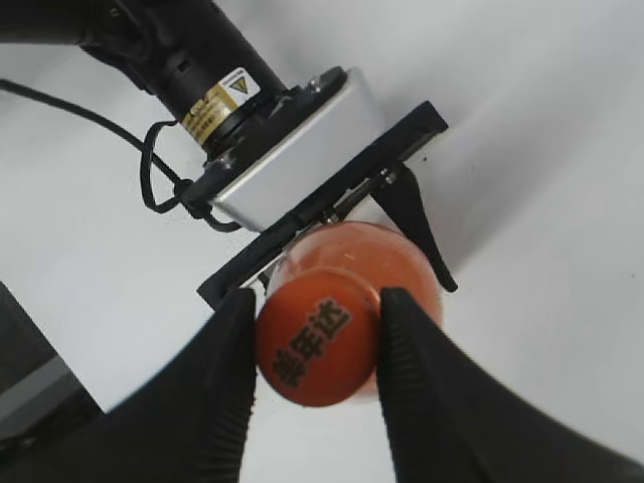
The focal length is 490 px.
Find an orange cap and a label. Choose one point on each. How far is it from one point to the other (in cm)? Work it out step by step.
Orange cap: at (318, 324), depth ≈ 10.9 cm
Label: at (237, 88), depth ≈ 29.0 cm
Difference across the image ≈ 11.4 cm
Depth difference = 29.0 − 10.9 = 18.1 cm
Total distance = √(difference across the image² + depth difference²) = √(11.4² + 18.1²) = 21.4 cm
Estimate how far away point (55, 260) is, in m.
0.431
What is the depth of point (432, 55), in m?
0.388
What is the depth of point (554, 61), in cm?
37.2
